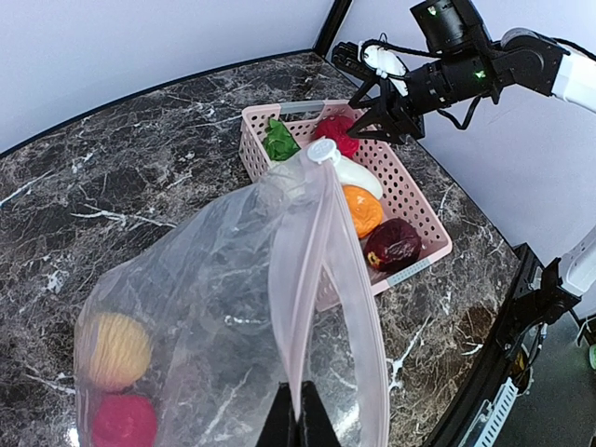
How far from the camera would you say the spot at pixel (234, 190) is in centimetres?
approx. 44.8 cm
How far from the camera would you say the spot at pixel (148, 42) is in centimetres?
approx. 44.3 cm
depth of the spot at pixel (230, 132)
Use centimetres.
approx. 50.1 cm
From the viewpoint of this shot, is the spot at pixel (216, 37) under 40 cm away?
no
Straight-line distance, the spot at pixel (99, 22) to the spot at pixel (216, 37) in centimetres?
approx. 24.4 cm
The spot at pixel (99, 22) is how far from the camera in centimetres?
approx. 35.0 cm
Distance of the spot at pixel (353, 112) from the lens in centimetres?
approx. 50.4 cm
